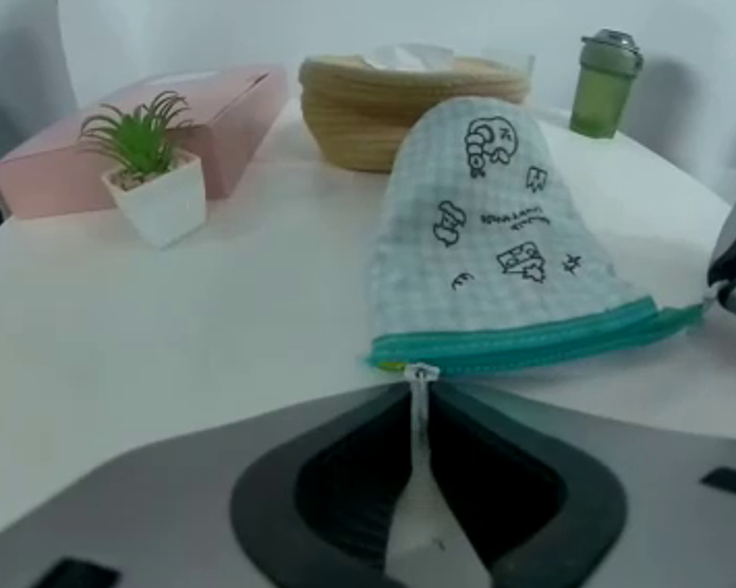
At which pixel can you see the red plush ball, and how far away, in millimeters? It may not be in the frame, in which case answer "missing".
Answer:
missing
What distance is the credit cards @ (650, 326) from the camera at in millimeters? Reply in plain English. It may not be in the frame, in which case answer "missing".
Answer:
missing
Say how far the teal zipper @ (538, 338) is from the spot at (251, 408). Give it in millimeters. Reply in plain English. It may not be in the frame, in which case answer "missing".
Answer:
About 116 mm.
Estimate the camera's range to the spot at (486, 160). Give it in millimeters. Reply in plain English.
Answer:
That's 157 mm.
